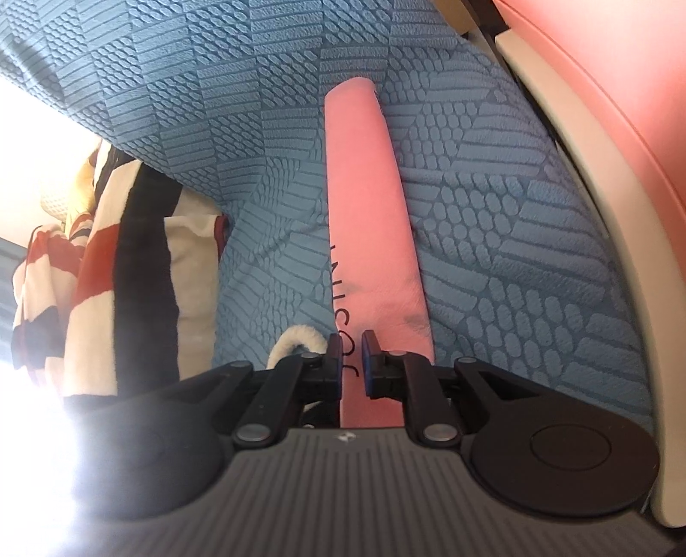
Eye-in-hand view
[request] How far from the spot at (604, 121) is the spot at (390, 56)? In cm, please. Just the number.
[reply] 17.2
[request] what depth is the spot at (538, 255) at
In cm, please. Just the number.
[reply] 13.3
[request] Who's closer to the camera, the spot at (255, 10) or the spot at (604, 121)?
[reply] spot at (604, 121)
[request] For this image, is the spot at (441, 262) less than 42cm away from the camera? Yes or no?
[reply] yes
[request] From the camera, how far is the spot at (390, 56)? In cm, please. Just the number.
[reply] 21.8
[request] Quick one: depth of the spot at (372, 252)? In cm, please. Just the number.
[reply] 16.1
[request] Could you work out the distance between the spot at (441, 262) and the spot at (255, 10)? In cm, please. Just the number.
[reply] 23.4
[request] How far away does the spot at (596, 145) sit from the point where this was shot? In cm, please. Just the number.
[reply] 12.6
